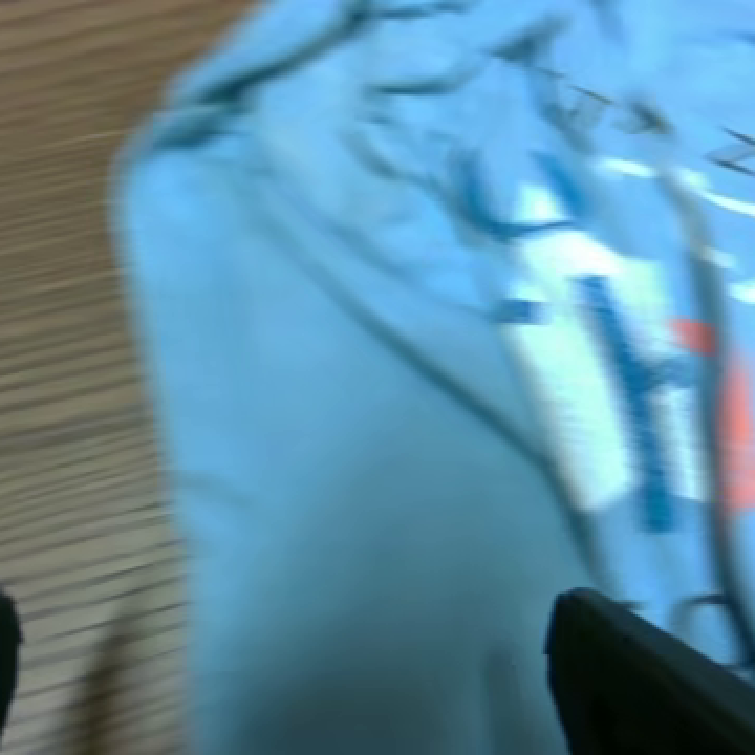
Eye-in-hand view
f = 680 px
Camera-to-shirt at <458, 420> range? (in millimeters) Answer: 156 millimeters, roughly.
How much do the fingers need to go left or right to get in line with the shirt at <458, 420>? (in millimeters) Answer: Roughly 40 millimeters to the right for the shirt at <458, 420>.
